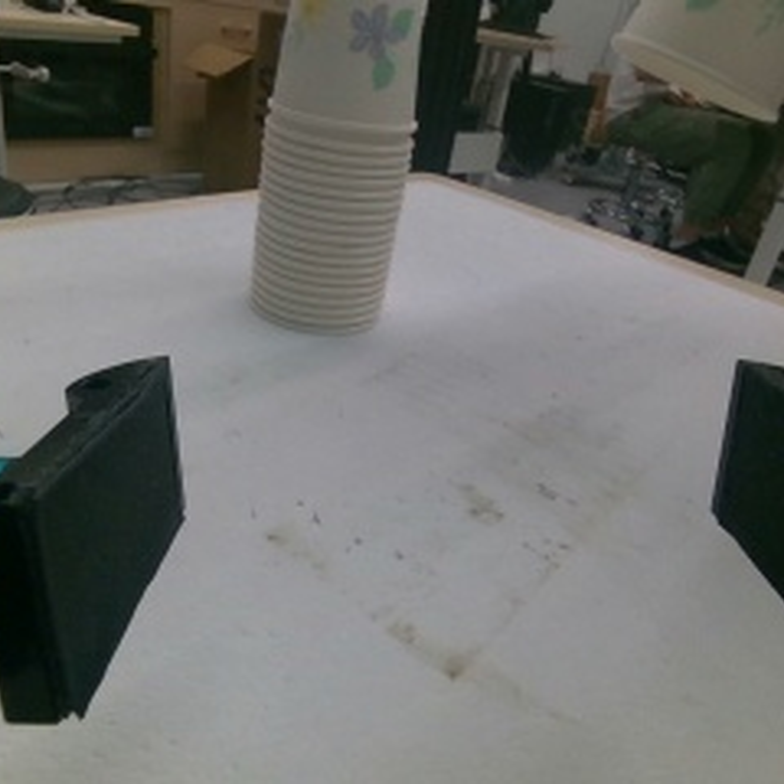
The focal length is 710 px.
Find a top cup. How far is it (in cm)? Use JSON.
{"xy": [347, 50], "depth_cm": 30.2}
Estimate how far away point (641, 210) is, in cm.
325.9
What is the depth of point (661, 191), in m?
3.295
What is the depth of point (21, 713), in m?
0.071
